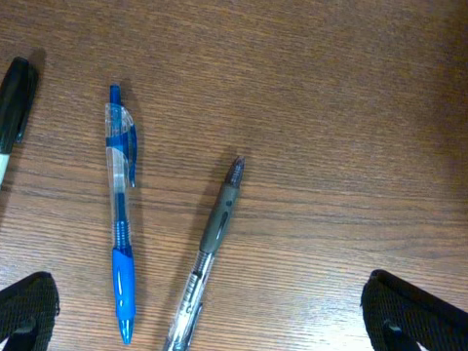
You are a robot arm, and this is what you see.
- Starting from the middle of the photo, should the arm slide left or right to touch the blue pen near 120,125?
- Left
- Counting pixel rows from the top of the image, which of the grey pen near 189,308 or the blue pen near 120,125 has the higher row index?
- The grey pen
